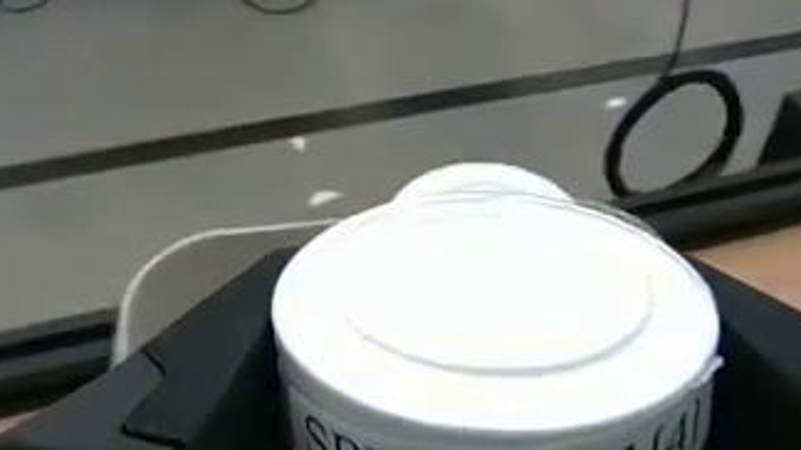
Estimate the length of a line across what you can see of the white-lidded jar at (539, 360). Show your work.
Real size ≈ 3.9 cm
Endpoints: (277, 342), (711, 373)
Size in pixels = √((711 − 277)² + (373 − 342)²) = 435 px
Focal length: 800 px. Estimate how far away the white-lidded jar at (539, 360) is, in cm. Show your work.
Depth = focal length × real size ÷ size in pixels = 800 × 3.9 ÷ 435 = 7.2 cm
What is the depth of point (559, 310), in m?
0.075
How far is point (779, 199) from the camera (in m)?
0.323
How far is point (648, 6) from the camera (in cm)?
209.8
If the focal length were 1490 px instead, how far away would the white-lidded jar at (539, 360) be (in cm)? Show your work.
Depth = focal length × real size ÷ size in pixels = 1490 × 3.9 ÷ 435 = 13.4 cm
